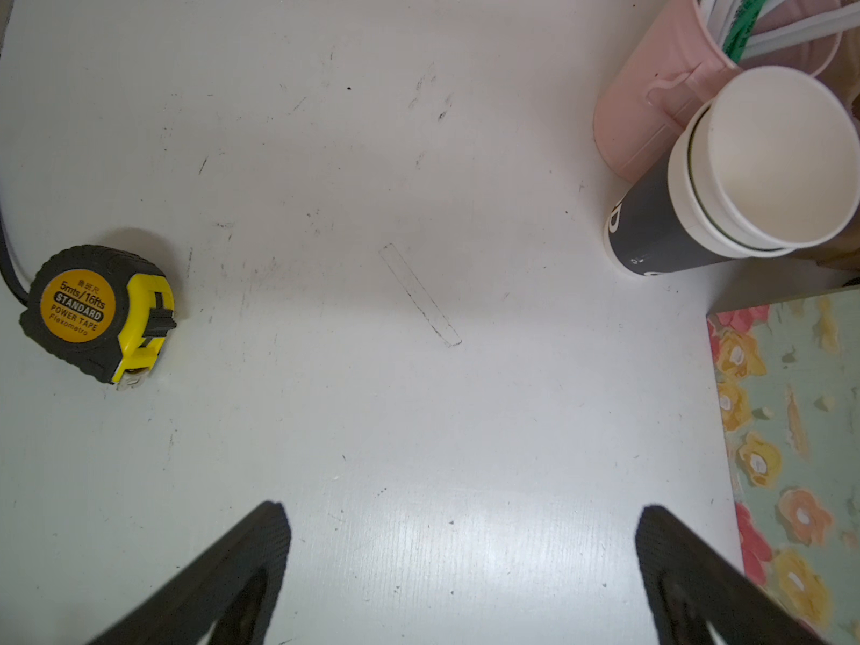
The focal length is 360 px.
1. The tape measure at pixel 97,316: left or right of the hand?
Left
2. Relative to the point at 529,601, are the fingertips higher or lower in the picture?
Higher
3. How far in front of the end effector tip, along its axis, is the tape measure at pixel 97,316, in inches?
Approx. 5.3 inches
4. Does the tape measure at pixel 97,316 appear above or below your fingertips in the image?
Above
